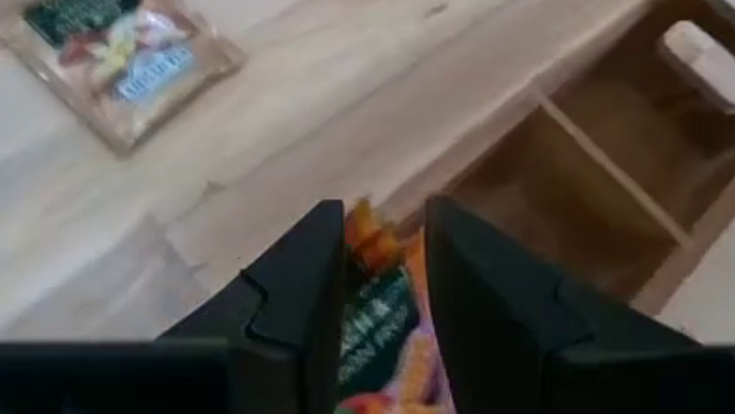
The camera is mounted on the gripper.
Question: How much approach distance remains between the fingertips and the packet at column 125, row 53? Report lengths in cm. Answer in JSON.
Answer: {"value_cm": 13.7}

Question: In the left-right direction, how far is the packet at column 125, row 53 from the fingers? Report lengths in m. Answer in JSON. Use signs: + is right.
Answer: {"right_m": -0.093}

